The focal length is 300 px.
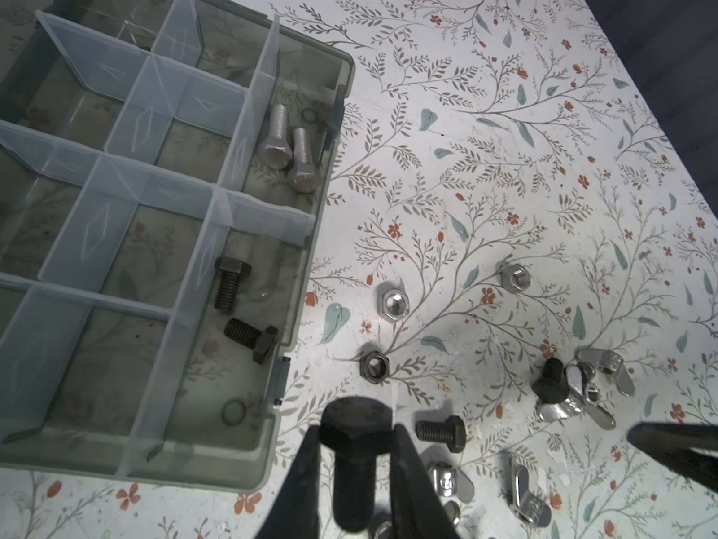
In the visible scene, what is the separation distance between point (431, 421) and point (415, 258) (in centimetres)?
12.6

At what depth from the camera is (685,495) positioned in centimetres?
29.1

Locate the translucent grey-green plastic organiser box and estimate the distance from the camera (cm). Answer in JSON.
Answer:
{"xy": [267, 446], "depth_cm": 16.8}

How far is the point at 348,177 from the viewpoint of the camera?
27.8 centimetres

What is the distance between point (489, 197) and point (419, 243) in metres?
0.102

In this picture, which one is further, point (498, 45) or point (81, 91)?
point (498, 45)

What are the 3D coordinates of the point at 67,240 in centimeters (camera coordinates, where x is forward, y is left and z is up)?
(15.9, 15.5, 1.4)

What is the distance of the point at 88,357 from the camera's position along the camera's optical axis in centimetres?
19.0

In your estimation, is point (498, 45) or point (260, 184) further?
point (498, 45)

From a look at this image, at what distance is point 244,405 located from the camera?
0.680ft

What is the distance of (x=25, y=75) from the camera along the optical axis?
0.614 feet

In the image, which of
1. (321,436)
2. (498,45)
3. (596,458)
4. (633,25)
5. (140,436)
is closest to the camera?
(321,436)

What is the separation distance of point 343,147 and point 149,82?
0.152 m

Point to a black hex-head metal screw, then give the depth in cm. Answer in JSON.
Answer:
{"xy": [353, 490], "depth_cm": 9.0}

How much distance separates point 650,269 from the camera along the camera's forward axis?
361 millimetres

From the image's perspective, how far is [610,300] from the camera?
1.084 feet

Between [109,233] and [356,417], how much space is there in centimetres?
20.1

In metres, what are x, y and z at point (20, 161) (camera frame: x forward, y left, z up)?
(0.191, 0.217, 0.065)

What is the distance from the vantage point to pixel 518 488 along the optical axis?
232 millimetres
